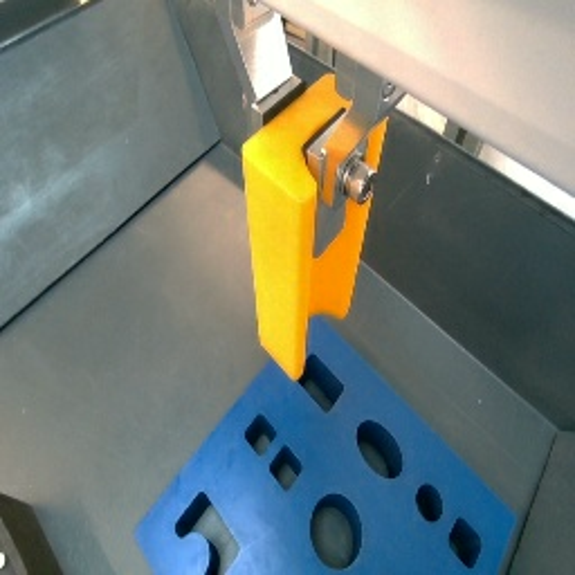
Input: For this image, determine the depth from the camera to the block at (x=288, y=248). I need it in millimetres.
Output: 127 millimetres
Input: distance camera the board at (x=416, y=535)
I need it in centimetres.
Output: 28.7 centimetres
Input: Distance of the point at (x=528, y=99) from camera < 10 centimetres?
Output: yes
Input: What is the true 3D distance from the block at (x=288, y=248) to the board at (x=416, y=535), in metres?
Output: 0.255 metres
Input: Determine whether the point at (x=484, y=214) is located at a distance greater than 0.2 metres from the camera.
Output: yes
